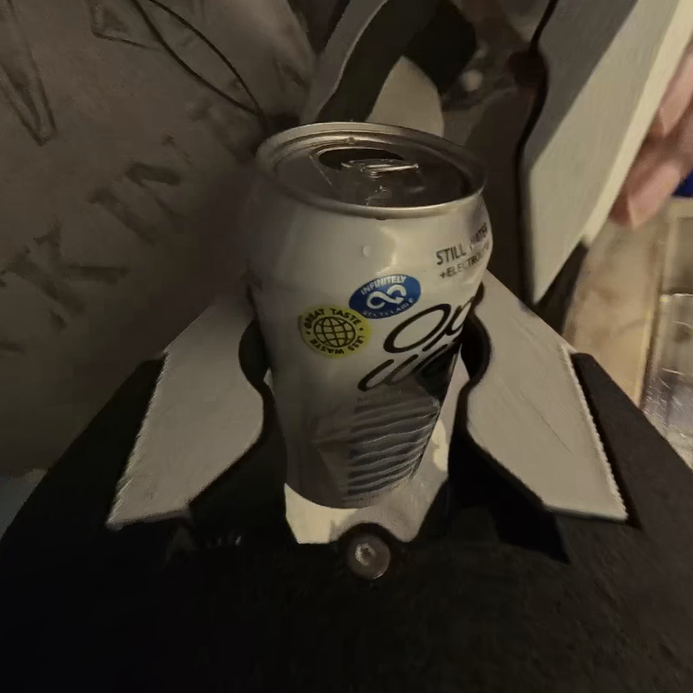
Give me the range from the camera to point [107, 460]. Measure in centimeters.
Approx. 7.3 centimeters
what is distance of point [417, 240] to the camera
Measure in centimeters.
Approx. 7.5 centimeters
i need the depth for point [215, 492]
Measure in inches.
Approx. 2.7 inches
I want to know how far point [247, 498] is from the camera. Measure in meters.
Approx. 0.073 meters
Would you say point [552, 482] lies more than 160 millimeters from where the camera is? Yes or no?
No
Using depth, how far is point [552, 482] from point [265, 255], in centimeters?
Approx. 6.8 centimeters
